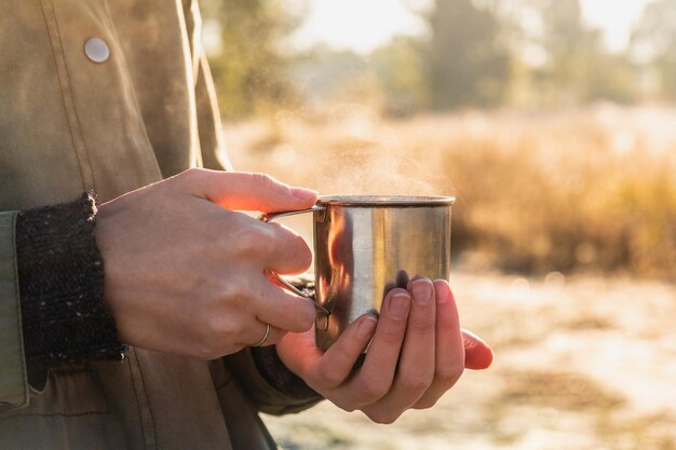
Q1. What is the distance between the camera and the stainless steel mug seen at (x=373, y=251)?
A1. 0.716 meters

Q2. How distant is pixel (x=63, y=122) from the stainless steel mug seen at (x=373, y=251)?
A2. 0.190 meters

Q3. Pixel (x=403, y=225): less than 2 meters from camera?
A3. Yes

Q4. What depth would a depth sensor at the camera report for pixel (x=57, y=291)?
A4. 0.651 meters

Q5. Estimate the camera's range to pixel (x=63, y=122).
A5. 0.731 meters

Q6. what depth is pixel (x=202, y=341) at
A6. 0.660 meters

Q7. Pixel (x=57, y=291) is how far from pixel (x=403, y=225)?
A7. 0.191 meters

